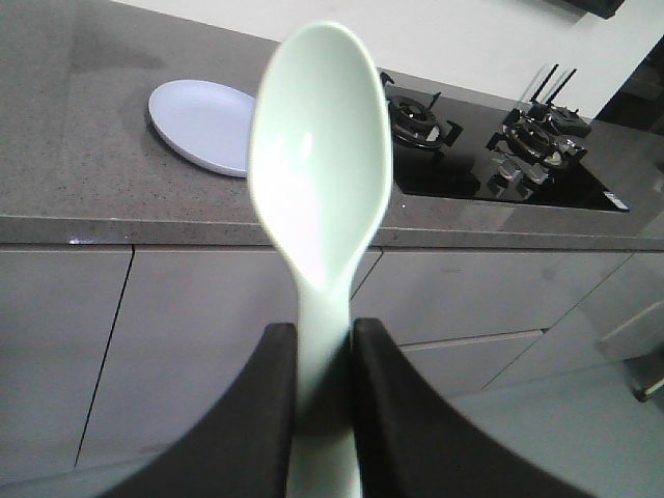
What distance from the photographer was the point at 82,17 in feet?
2.879

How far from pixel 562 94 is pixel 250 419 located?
72.37 inches

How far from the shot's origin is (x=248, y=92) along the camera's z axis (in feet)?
3.032

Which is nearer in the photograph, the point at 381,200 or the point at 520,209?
the point at 381,200

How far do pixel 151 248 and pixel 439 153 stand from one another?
64.4 centimetres

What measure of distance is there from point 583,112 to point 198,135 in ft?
4.997

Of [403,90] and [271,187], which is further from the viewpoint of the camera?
[403,90]

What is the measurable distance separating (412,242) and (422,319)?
1.034 ft

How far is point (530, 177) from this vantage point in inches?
43.96

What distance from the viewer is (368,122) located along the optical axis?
14.2cm

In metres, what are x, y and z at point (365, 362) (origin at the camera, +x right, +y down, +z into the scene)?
(0.008, 0.026, 0.096)

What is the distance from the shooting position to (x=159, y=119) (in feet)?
2.353

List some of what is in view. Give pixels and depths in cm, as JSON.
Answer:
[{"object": "spoon", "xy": [323, 176], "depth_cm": 14.3}, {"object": "hob", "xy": [488, 156], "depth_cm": 116.3}]

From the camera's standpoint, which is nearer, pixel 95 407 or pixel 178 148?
pixel 178 148

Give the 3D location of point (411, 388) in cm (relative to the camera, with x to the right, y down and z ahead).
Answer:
(1.5, 2.8, 8.7)

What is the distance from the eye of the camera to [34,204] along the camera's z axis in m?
0.551

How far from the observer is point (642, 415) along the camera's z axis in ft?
6.851

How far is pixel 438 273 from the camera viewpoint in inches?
38.23
